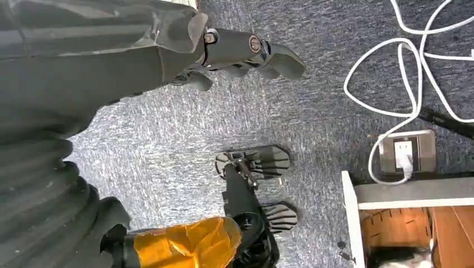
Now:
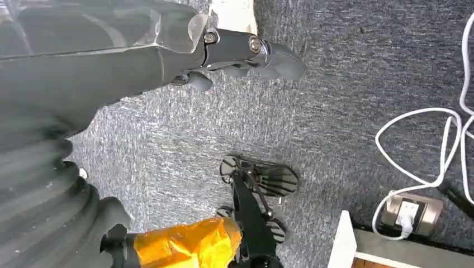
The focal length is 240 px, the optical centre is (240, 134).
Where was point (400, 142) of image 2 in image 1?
[369, 86]
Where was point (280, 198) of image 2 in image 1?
[280, 178]
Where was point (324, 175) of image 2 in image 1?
[312, 142]
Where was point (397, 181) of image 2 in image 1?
[381, 124]
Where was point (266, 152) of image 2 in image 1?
[252, 138]
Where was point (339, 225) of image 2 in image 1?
[344, 187]
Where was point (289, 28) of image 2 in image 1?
[233, 19]
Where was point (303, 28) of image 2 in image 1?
[244, 14]
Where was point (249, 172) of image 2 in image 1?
[240, 161]
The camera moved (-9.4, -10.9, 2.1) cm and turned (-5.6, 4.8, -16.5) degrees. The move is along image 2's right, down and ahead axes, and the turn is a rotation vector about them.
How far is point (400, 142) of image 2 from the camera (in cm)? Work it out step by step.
Match in image 1: (369, 86)
Lens distortion: small
Corrected for the turn = (369, 86) rotated by (5.6, -4.8, 16.5) degrees = (357, 99)
Shift in x = 357 - 400 = -43 px
Pixels from centre = 357 - 240 = 117 px
Depth = (focal length · move right - pixels from centre · move ahead) / shift = (240 · (-9.4) - 117 · 2.1) / (-43) = (-2256 - 245.7) / (-43) = -2501.7 / (-43) = 58.2 cm
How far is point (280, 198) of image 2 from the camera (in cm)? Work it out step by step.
Match in image 1: (280, 178)
Lens distortion: small
Corrected for the turn = (280, 178) rotated by (5.6, -4.8, 16.5) degrees = (249, 161)
Shift in y = 161 - 198 = -37 px
Pixels from centre = 161 - 134 = 27 px
Depth = (focal length · move down - pixels from centre · move ahead) / shift = (240 · (-10.9) - 27 · 2.1) / (-37) = (-2616 - 56.7) / (-37) = -2672.7 / (-37) = 72.2 cm
